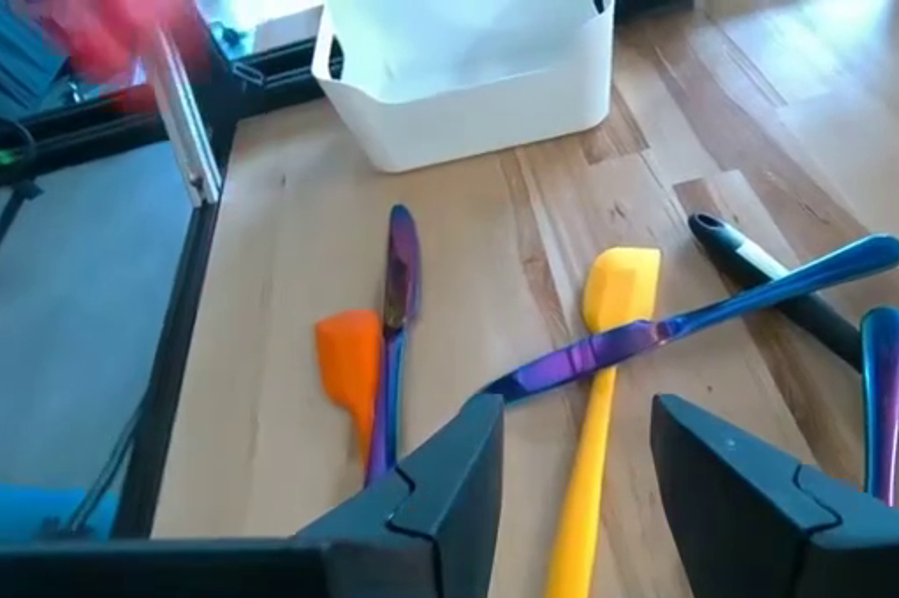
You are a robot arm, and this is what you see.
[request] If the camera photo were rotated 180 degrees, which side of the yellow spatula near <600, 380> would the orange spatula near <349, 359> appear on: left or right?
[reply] Right.
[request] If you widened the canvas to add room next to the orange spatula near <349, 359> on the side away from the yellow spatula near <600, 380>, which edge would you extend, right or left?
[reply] Left.
